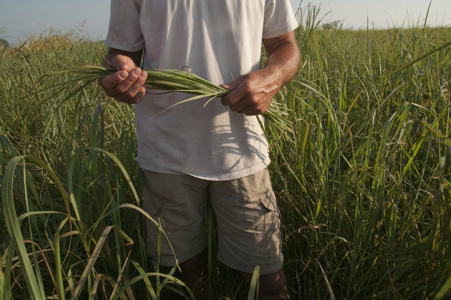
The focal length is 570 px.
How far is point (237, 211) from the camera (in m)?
1.750
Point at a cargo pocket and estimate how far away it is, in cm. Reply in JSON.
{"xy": [272, 224], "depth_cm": 177.4}
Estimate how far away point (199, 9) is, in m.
1.651
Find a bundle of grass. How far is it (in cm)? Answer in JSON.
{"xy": [173, 85], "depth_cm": 159.3}
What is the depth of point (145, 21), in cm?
168.8
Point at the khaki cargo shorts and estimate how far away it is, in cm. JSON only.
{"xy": [231, 218], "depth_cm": 176.6}
